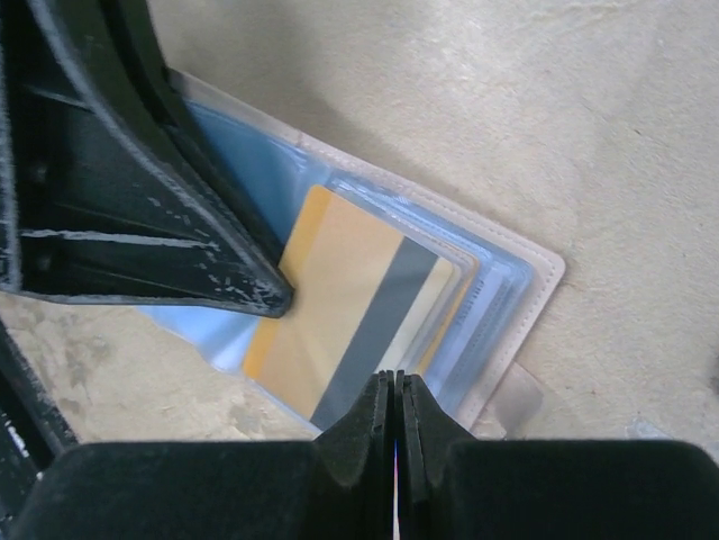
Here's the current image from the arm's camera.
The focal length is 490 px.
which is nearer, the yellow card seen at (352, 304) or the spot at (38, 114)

The spot at (38, 114).

